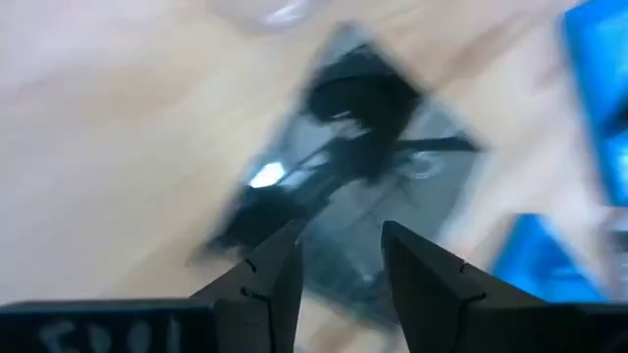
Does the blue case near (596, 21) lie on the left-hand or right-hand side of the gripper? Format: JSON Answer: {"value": "right"}
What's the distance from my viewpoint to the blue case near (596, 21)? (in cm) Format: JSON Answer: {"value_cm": 23.8}
